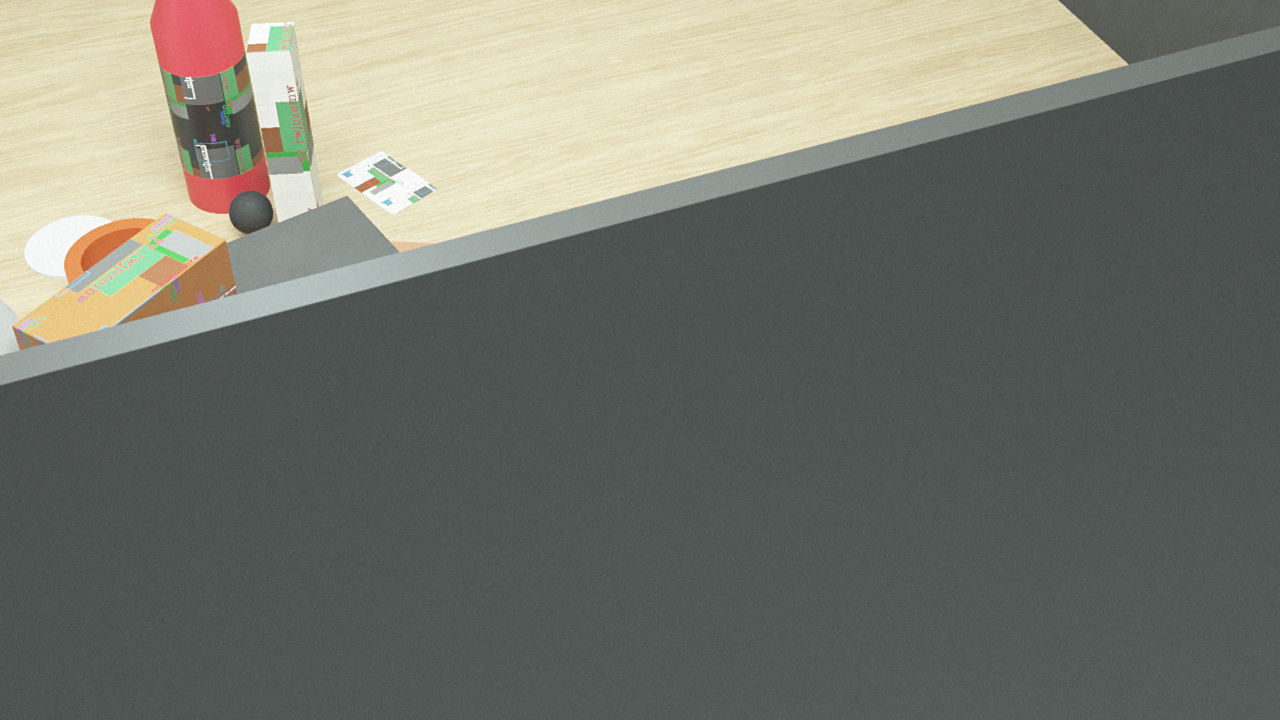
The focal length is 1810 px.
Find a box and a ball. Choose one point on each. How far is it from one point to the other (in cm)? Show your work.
Box: pixel (284, 118), depth ≈ 155.9 cm
Ball: pixel (250, 211), depth ≈ 162.3 cm
Offset in the image plane ≈ 8.6 cm
Depth offset = 162.3 - 155.9 = 6.4 cm
Distance = √(offset in the image plane² + depth offset²) = √(8.6² + 6.4²) = 10.7 cm
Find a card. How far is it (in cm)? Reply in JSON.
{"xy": [387, 182], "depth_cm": 170.5}
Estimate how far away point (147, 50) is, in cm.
187.9
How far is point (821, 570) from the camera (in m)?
1.122
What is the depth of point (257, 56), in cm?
151.5
